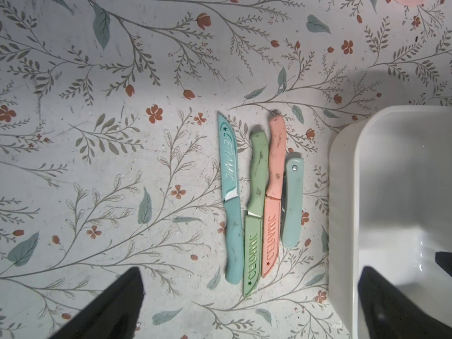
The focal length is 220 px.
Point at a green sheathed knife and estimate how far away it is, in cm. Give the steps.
Location: (259, 138)
Edge pixels: (250, 293), (260, 131)
Span in pixels = sqrt((260 - 250)**2 + (293 - 131)**2) = 162 px
Physical span ~ 17.1 cm
Depth = focal length * physical span / span in pixels = 220 * 17.1 / 162 = 23.2 cm
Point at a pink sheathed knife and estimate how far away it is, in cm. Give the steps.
Location: (277, 122)
Edge pixels: (269, 271), (278, 114)
Span in pixels = sqrt((278 - 269)**2 + (271 - 114)**2) = 157 px
Physical span ~ 16.6 cm
Depth = focal length * physical span / span in pixels = 220 * 16.6 / 157 = 23.3 cm
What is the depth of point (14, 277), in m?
0.20
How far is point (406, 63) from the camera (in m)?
0.28
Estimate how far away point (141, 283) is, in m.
0.10
